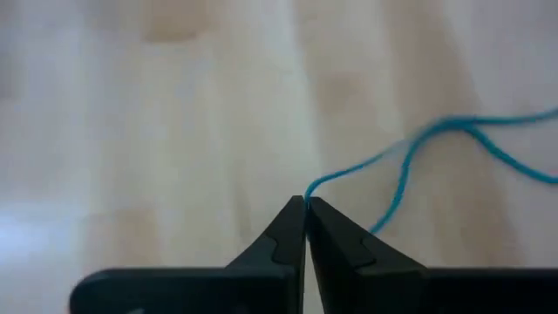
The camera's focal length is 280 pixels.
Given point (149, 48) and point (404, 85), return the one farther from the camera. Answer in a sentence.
When point (149, 48) and point (404, 85) are compared by camera distance, the farther is point (149, 48).
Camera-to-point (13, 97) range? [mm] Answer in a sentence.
The distance between the camera and point (13, 97) comes out to 173 millimetres.
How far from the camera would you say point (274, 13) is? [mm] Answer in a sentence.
Point (274, 13) is at a depth of 158 millimetres.
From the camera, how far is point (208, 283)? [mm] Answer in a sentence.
In camera coordinates, point (208, 283) has a depth of 35 millimetres.
